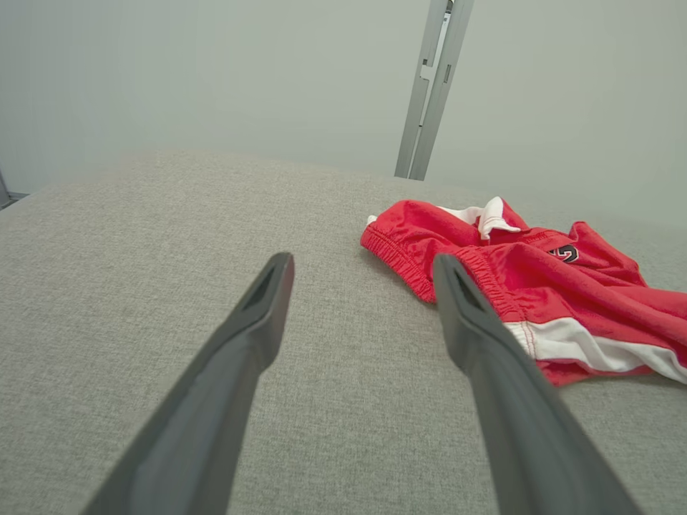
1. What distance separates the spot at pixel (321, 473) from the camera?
179 millimetres.
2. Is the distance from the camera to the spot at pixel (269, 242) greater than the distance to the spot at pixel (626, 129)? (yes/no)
No.
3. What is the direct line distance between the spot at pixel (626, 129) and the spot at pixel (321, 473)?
942 millimetres.
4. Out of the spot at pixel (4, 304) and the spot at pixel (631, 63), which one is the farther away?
The spot at pixel (631, 63).
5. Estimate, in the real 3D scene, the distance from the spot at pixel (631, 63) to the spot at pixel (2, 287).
1022 millimetres.
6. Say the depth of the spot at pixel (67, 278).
254 millimetres.
